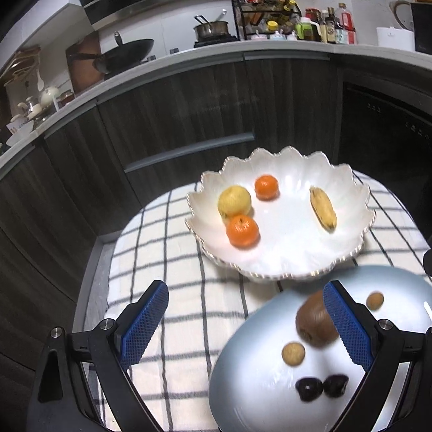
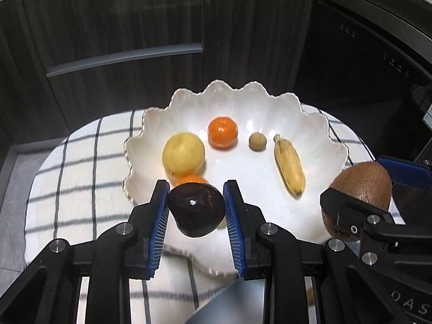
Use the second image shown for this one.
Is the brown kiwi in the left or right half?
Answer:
right
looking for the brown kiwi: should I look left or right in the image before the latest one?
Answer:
right
